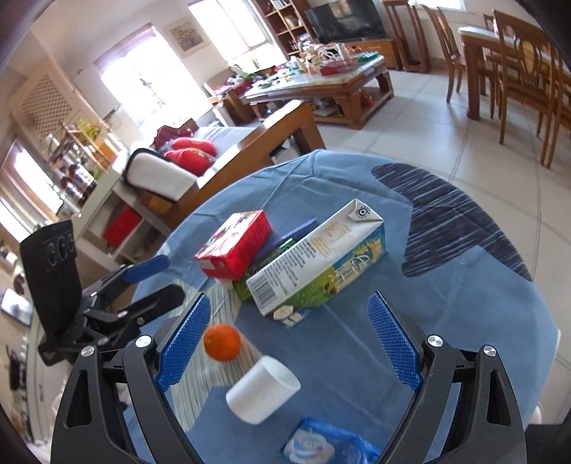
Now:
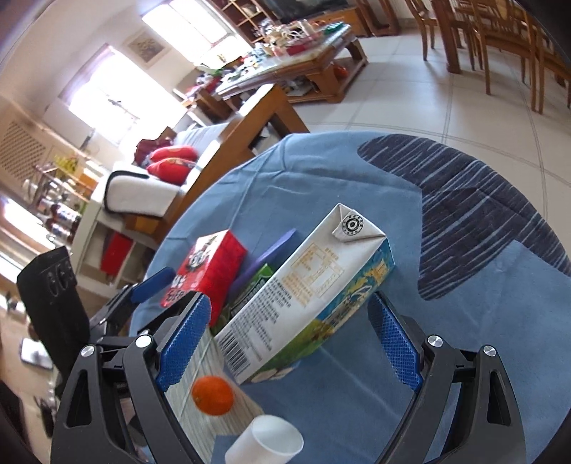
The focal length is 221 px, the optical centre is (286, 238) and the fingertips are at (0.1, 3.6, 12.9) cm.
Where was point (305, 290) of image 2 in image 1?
[326, 248]
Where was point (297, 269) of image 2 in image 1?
[322, 234]
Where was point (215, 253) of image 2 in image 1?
[252, 222]
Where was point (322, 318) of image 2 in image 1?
[335, 268]
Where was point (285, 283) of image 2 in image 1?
[312, 243]
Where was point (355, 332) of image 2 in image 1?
[353, 295]
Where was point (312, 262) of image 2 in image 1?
[333, 231]
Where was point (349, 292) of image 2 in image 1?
[355, 254]
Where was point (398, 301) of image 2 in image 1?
[386, 275]
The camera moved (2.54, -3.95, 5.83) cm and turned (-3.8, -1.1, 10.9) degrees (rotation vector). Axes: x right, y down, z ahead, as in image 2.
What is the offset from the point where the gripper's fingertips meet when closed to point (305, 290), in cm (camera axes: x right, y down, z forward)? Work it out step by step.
In image 1: (326, 248)
Lens distortion: small
Without the rotation = (326, 248) rotated by (3.8, 1.1, -10.9) degrees = (330, 225)
Disparity in y = 225 - 290 = -65 px
Pixels from centre = 225 - 238 = -13 px
Depth = (focal length · move down - pixels from centre · move ahead) / disparity = (221 · (-3.95) - (-13) · 5.83) / (-65) = (-872.95 - (-75.79)) / (-65) = -797.16 / (-65) = 12.3 cm
Right of the camera = (x - centre x) · depth / focal length = (305 - 286) · 12.3 / 221 = 1.1 cm
Down from the camera = (y - centre y) · depth / focal length = (290 - 238) · 12.3 / 221 = 2.9 cm
Offset = (right, down, depth) - fingertips = (1.1, 2.9, 12.3) - (0.1, 3.6, 12.9) = (1.0, -0.7, -0.6) cm
If I closed now, would that point be between the fingertips? yes
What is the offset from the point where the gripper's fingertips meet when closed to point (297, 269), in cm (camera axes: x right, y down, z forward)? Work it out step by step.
In image 1: (322, 234)
Lens distortion: small
Without the rotation = (322, 234) rotated by (3.8, 1.1, -10.9) degrees = (324, 212)
Disparity in y = 212 - 269 = -57 px
Pixels from centre = 212 - 238 = -26 px
Depth = (focal length · move down - pixels from centre · move ahead) / disparity = (221 · (-3.95) - (-26) · 5.83) / (-57) = (-872.95 - (-151.58)) / (-57) = -721.37 / (-57) = 12.7 cm
Right of the camera = (x - centre x) · depth / focal length = (297 - 286) · 12.7 / 221 = 0.6 cm
Down from the camera = (y - centre y) · depth / focal length = (269 - 238) · 12.7 / 221 = 1.8 cm
Offset = (right, down, depth) - fingertips = (0.6, 1.8, 12.7) - (0.1, 3.6, 12.9) = (0.5, -1.8, -0.2) cm
If I closed now, would that point be between the fingertips? no
